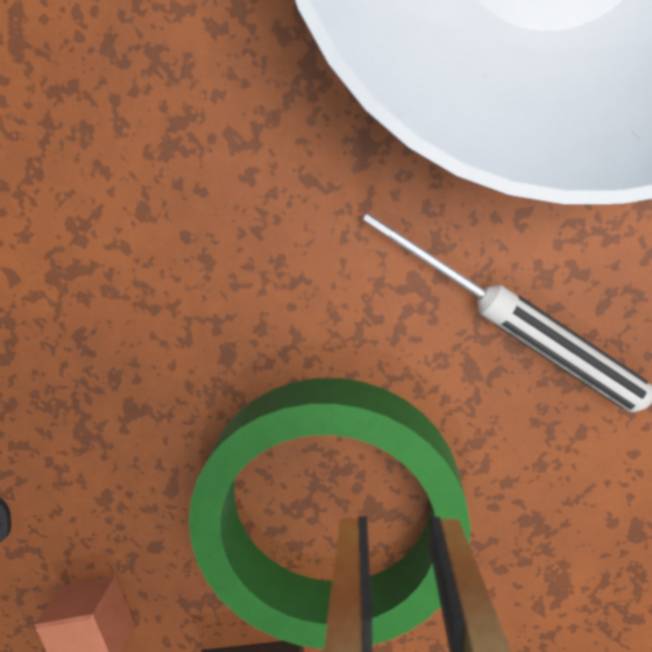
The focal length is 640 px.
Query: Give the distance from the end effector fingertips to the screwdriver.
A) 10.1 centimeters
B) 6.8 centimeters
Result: A
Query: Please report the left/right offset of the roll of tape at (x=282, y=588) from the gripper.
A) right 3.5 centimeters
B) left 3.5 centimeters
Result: B
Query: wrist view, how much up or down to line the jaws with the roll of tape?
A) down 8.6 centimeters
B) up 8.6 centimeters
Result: A
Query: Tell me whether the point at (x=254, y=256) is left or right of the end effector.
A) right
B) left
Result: B
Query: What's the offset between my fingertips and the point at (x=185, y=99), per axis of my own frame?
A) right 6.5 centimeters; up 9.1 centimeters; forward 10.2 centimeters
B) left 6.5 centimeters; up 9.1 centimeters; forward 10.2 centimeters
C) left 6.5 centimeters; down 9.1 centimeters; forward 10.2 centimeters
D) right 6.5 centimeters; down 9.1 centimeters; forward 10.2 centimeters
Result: B
